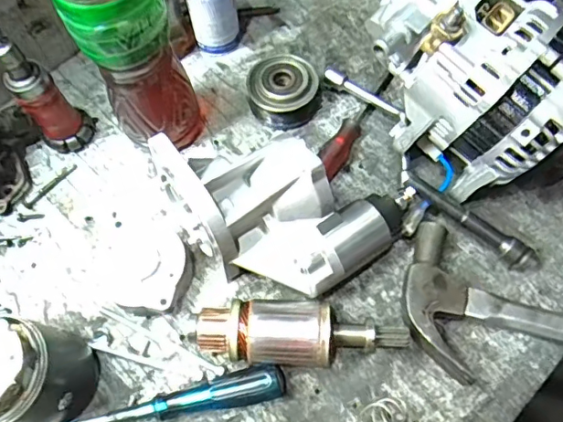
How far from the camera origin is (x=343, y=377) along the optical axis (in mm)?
436

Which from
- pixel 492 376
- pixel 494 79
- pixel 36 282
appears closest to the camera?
pixel 494 79

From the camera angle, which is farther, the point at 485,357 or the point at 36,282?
the point at 36,282

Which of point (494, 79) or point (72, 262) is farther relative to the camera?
point (72, 262)

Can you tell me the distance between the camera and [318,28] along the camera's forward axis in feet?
1.968

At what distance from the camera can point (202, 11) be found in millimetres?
528

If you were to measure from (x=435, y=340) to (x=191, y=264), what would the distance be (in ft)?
0.740

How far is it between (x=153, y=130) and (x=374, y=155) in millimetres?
220

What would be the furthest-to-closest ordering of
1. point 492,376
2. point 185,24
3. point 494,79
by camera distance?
point 185,24, point 492,376, point 494,79

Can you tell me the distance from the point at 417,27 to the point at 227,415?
13.94 inches

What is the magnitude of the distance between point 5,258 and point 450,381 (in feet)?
1.379

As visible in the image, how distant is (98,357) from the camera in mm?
450

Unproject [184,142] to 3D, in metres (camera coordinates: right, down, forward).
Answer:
(-0.100, -0.071, 0.528)

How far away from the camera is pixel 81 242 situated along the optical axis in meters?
0.497

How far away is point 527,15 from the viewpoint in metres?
0.399

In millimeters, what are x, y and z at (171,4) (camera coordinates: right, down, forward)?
(-114, -213, 532)

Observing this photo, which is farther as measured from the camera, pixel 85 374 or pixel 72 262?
pixel 72 262

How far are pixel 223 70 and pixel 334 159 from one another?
0.174 meters

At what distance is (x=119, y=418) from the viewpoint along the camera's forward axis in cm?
41.6

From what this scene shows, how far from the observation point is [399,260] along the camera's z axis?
1.565 feet

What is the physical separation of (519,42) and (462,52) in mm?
41

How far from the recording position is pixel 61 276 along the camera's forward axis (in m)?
0.485

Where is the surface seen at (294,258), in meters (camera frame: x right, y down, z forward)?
(0.011, 0.040, 0.426)
